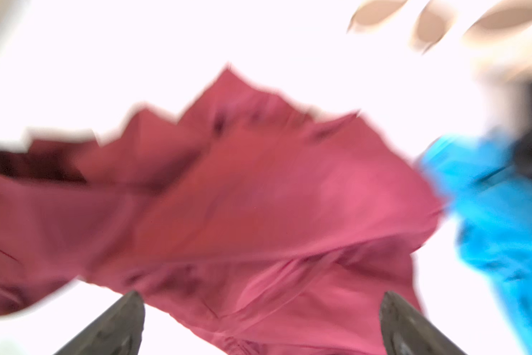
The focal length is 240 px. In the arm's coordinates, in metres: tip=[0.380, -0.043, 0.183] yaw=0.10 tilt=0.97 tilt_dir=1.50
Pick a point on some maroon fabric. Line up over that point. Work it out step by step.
Maroon fabric: pixel (260, 216)
Spot straight below the gripper: (229, 305)
Gap right in the image ≈ 0.020 m
Gap up in the image ≈ 0.062 m
Image right, in the arm's axes = (cos(yaw), sin(yaw)) = (cos(0.10), sin(0.10)) = (0.995, 0.100)
Image up, in the arm's axes = (-sin(yaw), cos(yaw)) = (-0.100, 0.995)
Move = gap right × image right + gap up × image up = 0.020 × (0.995, 0.100) + 0.062 × (-0.100, 0.995) = (0.014, 0.064) m
New position = tip + move = (0.380, -0.043) + (0.014, 0.064) = (0.394, 0.021) m
Length of the move = √(0.014² + 0.064²) = 0.066 m
Lined up already (within 0.02 m)? 0.066 ≥ 0.02, so no
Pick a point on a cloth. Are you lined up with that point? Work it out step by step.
Cloth: pixel (527, 241)
Spot straight below the gripper: (229, 305)
Gap right in the image ≈ 0.396 m
Gap up in the image ≈ 0.065 m
Image right, in the arm's axes = (cos(yaw), sin(yaw)) = (cos(0.10), sin(0.10)) = (0.995, 0.100)
Image up, in the arm's axes = (-sin(yaw), cos(yaw)) = (-0.100, 0.995)
Move = gap right × image right + gap up × image up = 0.396 × (0.995, 0.100) + 0.065 × (-0.100, 0.995) = (0.388, 0.104) m
New position = tip + move = (0.380, -0.043) + (0.388, 0.104) = (0.768, 0.061) m
Length of the move = √(0.388² + 0.104²) = 0.402 m
Lined up (within 0.02 m)? 0.402 ≥ 0.02, so no
